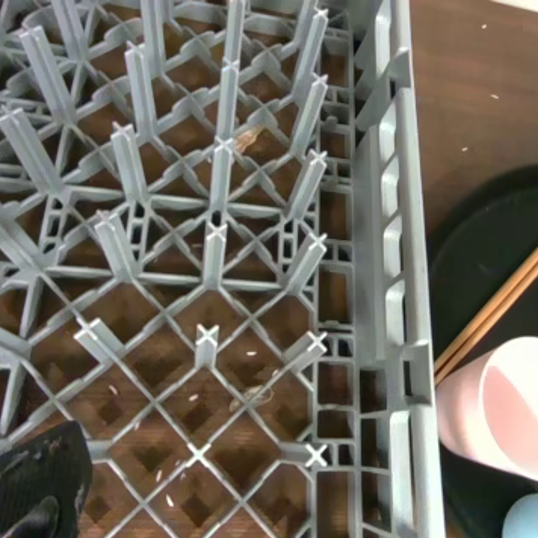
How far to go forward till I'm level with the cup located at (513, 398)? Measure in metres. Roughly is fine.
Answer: 0.16 metres.
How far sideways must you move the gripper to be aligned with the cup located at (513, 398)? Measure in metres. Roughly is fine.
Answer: 0.11 metres right.
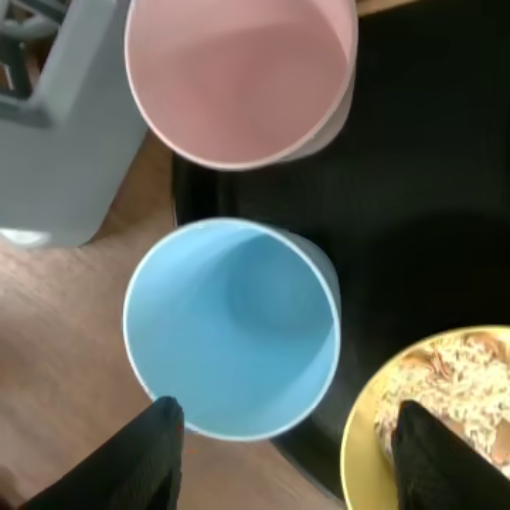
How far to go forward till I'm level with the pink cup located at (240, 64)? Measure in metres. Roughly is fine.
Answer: 0.15 metres.
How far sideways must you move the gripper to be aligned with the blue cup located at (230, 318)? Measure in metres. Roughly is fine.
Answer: 0.03 metres left.
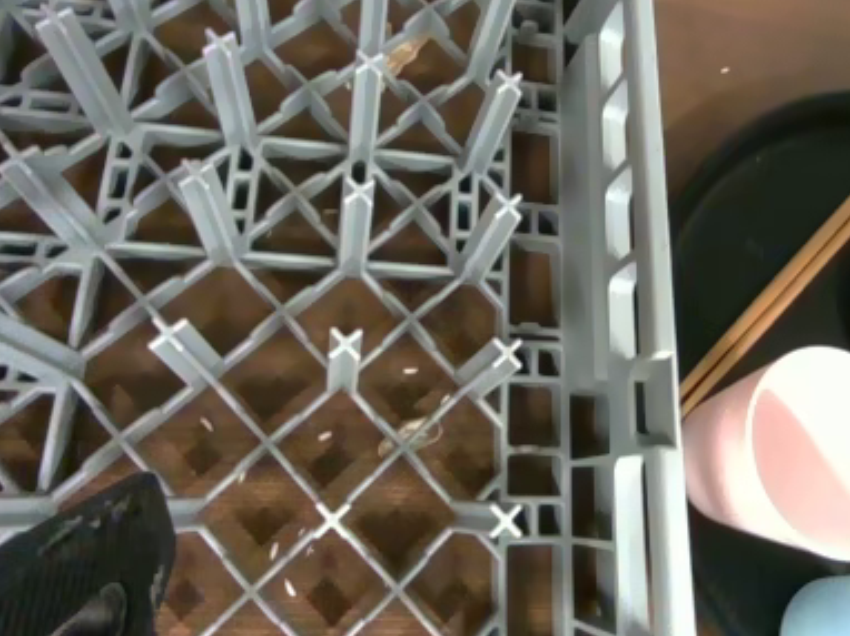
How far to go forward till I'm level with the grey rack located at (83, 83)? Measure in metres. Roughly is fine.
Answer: 0.20 metres.
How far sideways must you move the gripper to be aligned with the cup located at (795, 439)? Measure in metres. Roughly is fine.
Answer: 0.11 metres right.
